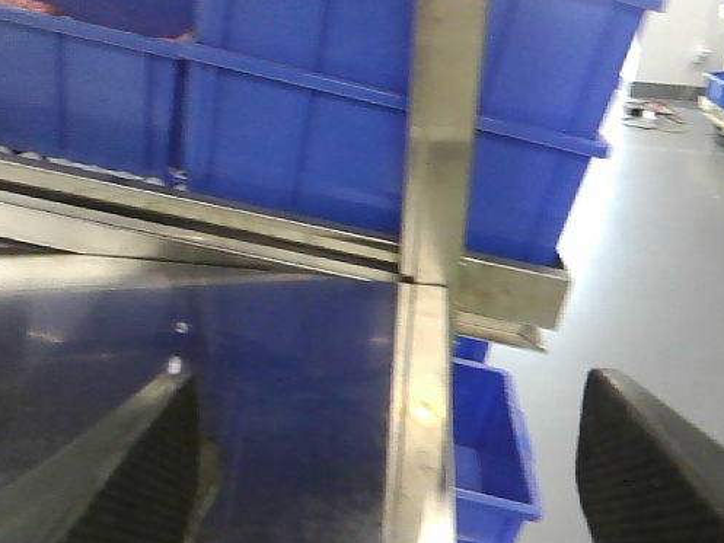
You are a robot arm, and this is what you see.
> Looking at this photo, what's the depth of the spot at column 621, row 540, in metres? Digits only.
0.103
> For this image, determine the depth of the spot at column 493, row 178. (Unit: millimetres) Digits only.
797
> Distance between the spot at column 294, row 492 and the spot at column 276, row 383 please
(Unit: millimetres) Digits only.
119
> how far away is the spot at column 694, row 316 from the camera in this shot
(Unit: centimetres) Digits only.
247.3
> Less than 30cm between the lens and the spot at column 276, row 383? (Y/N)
N
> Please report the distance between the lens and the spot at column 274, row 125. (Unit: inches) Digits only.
31.3
